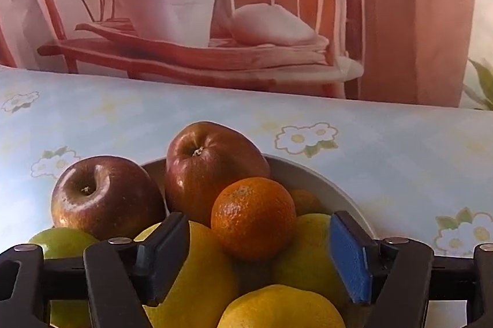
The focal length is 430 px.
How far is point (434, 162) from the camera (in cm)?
27.6
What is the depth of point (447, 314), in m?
0.183
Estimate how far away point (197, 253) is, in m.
0.177
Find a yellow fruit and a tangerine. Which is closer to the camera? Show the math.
Yellow fruit: pixel (277, 311), depth ~ 14.8 cm
Tangerine: pixel (254, 220), depth ~ 17.7 cm
Comparison: 14.8 < 17.7
Closer to the camera: yellow fruit
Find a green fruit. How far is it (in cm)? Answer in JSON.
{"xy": [306, 264], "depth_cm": 17.9}
